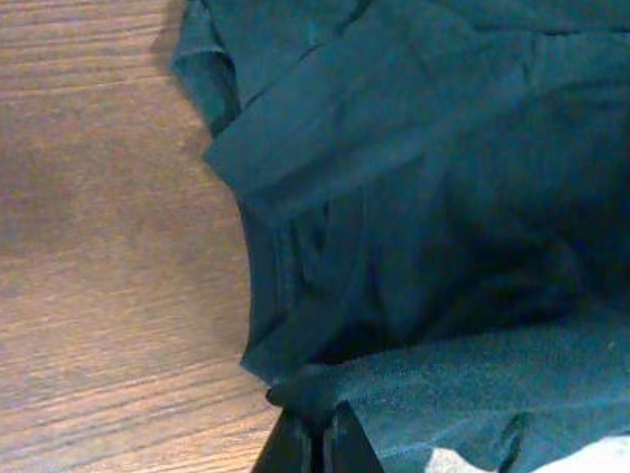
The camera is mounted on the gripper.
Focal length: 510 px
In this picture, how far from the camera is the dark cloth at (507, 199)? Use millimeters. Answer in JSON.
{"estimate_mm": 246}
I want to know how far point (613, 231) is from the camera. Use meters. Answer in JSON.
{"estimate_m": 0.247}
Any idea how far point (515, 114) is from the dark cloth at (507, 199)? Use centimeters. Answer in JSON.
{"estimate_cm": 4.1}
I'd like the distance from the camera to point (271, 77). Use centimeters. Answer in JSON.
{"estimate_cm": 23.2}
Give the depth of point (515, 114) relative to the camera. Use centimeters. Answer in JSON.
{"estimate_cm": 24.3}
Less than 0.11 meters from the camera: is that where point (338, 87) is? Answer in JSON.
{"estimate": false}
